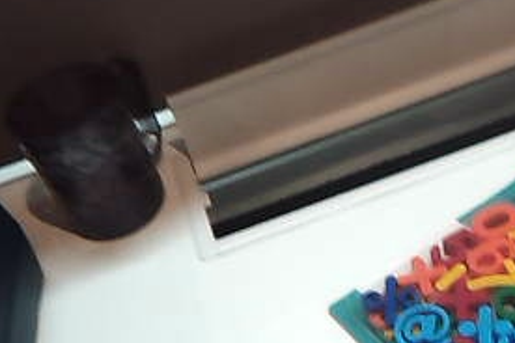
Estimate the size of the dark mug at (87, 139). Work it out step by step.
Real size ≈ 12.0 cm
Endpoints: (67, 66), (114, 236)
Apparent size = √((114 - 67)² + (236 - 66)²) = 176 px
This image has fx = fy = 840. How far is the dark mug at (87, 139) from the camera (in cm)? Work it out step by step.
Depth = focal length × real size / apparent size = 840 × 12.0 / 176 = 57.3 cm
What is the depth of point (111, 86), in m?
0.572
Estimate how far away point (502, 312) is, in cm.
47.9
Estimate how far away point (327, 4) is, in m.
0.620
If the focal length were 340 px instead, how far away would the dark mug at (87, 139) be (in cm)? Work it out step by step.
Depth = focal length × real size / apparent size = 340 × 12.0 / 176 = 23.2 cm
